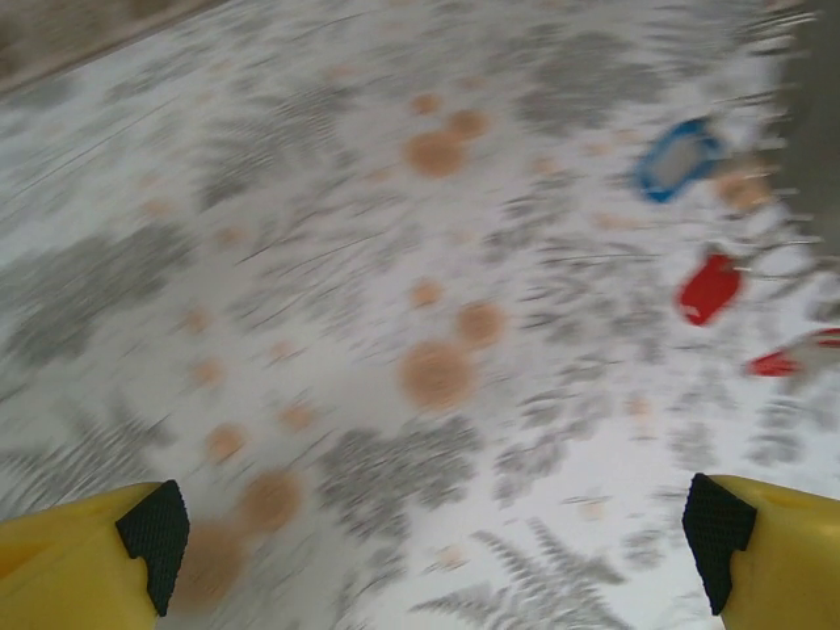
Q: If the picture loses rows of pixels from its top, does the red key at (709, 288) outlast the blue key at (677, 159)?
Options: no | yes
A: yes
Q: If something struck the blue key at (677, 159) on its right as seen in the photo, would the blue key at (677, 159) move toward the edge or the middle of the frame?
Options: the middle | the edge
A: the middle
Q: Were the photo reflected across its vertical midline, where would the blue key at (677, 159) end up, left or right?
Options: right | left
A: left
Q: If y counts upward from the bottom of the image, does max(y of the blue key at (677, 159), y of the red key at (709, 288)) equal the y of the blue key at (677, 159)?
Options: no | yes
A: yes
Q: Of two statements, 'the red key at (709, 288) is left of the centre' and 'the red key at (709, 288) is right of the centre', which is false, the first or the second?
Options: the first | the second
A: the first
